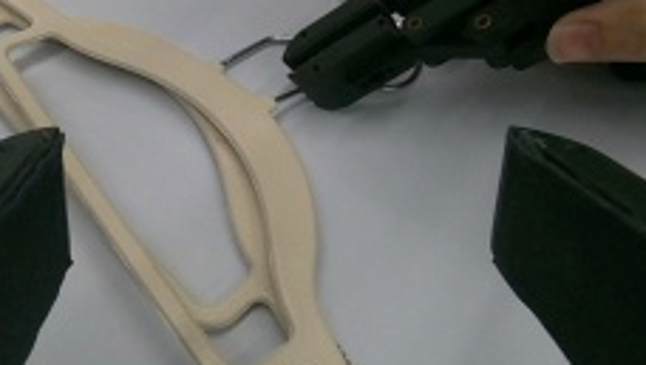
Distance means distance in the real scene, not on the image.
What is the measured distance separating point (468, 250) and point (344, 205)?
0.042 meters

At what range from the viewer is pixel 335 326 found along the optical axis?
0.608ft

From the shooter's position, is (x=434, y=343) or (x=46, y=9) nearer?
(x=434, y=343)

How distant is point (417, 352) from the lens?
18.7 centimetres

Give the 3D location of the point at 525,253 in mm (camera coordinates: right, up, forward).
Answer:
(30, -10, 100)

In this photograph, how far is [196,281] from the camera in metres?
0.183

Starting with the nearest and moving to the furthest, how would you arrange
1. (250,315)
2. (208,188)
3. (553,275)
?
(553,275) < (250,315) < (208,188)

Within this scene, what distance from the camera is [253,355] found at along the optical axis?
0.175 meters

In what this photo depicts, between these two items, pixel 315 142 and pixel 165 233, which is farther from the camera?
pixel 315 142

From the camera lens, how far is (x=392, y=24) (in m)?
0.215

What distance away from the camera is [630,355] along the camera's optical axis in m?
0.083

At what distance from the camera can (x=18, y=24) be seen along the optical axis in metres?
0.223

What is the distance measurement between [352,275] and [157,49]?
0.370 feet

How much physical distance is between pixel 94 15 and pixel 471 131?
15.5 centimetres

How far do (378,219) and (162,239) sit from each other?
0.071m

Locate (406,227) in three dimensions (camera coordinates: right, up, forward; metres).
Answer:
(0.026, -0.014, 0.210)

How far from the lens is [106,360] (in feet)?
0.537

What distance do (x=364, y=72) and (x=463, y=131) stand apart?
0.047 meters

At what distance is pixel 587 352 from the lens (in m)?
0.090

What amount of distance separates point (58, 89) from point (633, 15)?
18.7cm

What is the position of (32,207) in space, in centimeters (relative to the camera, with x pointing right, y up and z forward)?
(-4.0, -0.4, 8.0)

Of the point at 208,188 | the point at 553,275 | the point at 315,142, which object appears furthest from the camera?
the point at 315,142

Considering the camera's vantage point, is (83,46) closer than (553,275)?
No
